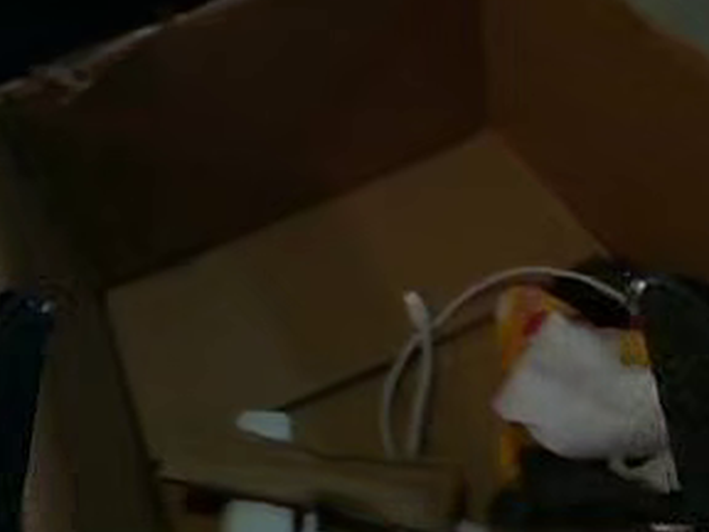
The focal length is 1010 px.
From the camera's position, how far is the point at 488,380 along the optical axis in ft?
1.77

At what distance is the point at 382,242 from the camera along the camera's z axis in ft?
2.02

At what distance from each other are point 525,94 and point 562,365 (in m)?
0.19

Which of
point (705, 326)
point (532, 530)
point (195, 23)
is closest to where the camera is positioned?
point (705, 326)

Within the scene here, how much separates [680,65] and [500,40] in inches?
6.47

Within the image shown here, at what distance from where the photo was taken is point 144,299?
2.036 feet

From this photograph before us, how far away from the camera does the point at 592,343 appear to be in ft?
1.50

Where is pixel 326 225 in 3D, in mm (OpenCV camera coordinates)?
(-18, -26, 634)

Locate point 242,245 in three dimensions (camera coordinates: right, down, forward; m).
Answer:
(-0.071, -0.014, 0.636)

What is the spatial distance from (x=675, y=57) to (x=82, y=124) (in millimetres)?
299

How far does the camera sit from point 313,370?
1.853 ft

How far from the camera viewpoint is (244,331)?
0.59 meters

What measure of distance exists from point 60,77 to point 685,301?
45.4 cm

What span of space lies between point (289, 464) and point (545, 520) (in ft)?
0.42

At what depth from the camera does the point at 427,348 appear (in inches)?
21.51

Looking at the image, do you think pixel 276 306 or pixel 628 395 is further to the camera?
pixel 276 306

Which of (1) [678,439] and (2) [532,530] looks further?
(2) [532,530]

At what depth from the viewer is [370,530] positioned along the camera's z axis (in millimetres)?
489

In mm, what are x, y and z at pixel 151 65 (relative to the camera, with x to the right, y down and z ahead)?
(-108, -107, 523)

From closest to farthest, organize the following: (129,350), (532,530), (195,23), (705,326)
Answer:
(705,326) → (532,530) → (195,23) → (129,350)

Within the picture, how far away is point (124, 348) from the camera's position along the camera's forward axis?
0.60 meters

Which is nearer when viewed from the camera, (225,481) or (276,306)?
(225,481)

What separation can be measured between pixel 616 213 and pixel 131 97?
0.27 m
